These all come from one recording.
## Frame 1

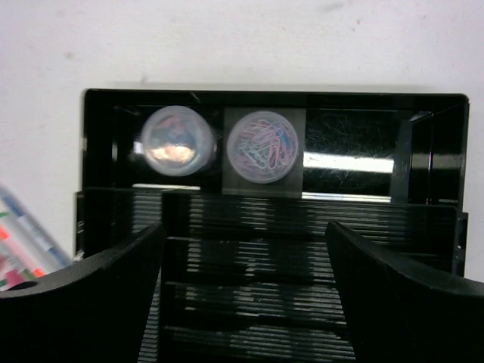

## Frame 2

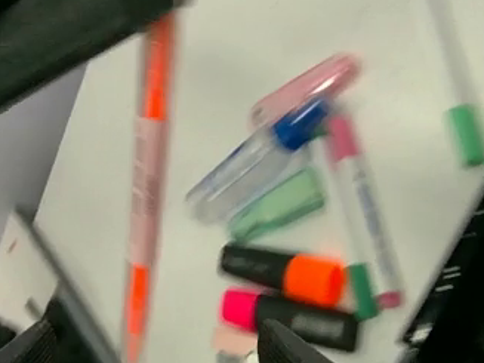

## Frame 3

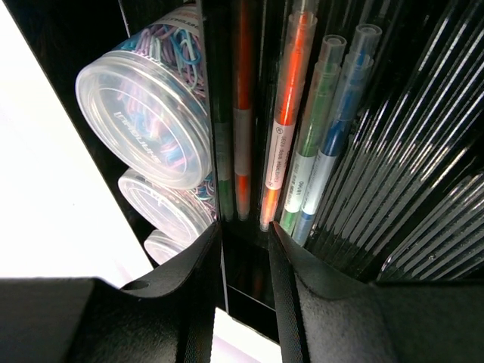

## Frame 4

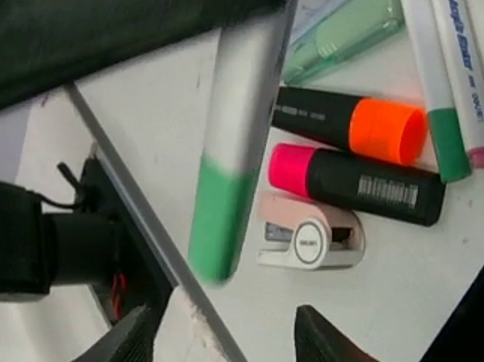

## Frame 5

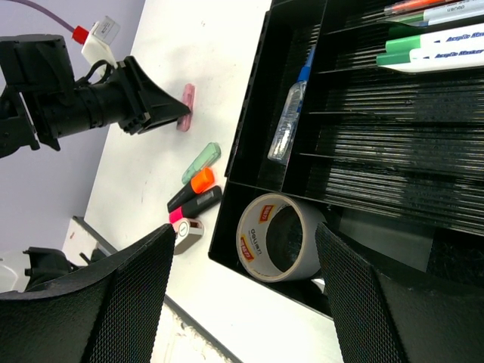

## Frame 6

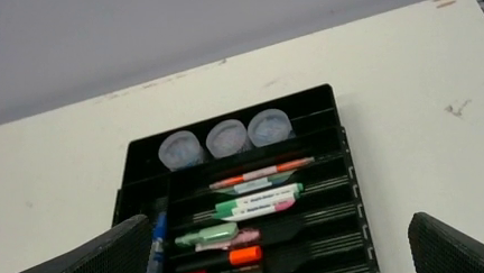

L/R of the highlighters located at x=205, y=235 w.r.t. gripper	left
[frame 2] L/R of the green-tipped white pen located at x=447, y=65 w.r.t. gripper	right
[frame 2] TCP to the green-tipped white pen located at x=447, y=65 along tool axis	19.0 cm
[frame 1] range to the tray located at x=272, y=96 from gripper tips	14.2 cm
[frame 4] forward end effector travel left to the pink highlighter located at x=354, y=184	11.7 cm
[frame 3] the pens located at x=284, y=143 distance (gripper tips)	4.3 cm
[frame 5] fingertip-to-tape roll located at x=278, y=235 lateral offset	right: 3.5 cm
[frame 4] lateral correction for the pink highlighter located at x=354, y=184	right
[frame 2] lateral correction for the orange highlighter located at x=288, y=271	right
